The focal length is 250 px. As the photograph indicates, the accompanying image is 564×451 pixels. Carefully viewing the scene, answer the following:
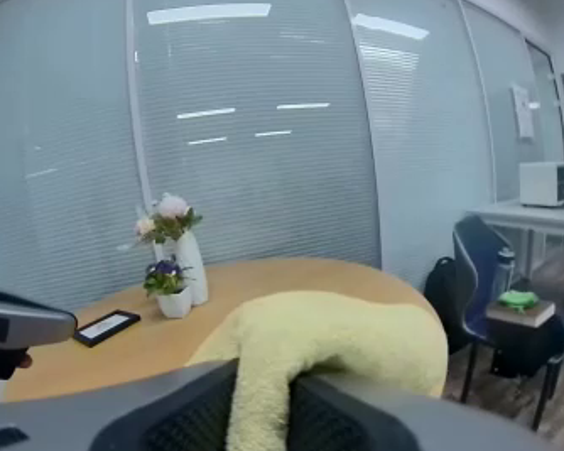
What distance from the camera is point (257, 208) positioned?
44.31 inches

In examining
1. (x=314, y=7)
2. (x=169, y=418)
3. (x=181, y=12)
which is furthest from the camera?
(x=314, y=7)

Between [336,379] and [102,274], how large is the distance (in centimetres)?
116.4

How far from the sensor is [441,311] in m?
1.30

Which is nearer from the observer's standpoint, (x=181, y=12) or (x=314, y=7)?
(x=181, y=12)

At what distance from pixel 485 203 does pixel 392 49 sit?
1248 mm

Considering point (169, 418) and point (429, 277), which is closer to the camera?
point (169, 418)

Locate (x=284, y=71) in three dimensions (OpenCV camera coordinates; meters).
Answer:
(0.018, -0.722, 1.099)

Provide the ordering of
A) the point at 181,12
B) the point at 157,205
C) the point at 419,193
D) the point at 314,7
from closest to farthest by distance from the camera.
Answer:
the point at 157,205
the point at 181,12
the point at 314,7
the point at 419,193

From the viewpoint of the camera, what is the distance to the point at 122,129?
35.87 inches

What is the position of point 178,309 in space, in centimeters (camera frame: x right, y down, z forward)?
(-25.2, 20.6, 57.2)

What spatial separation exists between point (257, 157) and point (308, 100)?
0.38 metres

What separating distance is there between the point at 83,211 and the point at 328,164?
1.12 metres

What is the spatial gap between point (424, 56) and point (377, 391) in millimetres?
1904

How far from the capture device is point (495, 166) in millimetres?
1623

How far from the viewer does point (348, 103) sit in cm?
120.8

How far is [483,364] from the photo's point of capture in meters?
1.09

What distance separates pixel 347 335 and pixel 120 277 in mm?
1135

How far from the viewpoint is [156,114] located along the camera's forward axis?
3.133ft

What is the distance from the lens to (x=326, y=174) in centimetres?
120.9

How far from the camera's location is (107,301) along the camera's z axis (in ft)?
2.36

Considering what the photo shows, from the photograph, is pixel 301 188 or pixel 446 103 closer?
pixel 301 188

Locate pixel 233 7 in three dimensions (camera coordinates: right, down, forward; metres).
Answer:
(-0.216, -1.041, 0.994)
